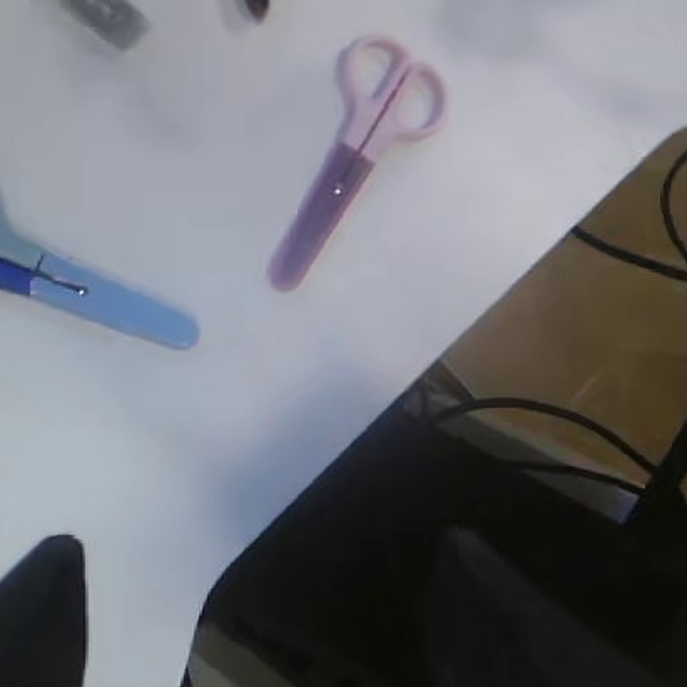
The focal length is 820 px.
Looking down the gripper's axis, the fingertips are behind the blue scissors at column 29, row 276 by 20.9 centimeters.
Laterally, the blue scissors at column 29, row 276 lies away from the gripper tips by 8.7 centimeters to the left.
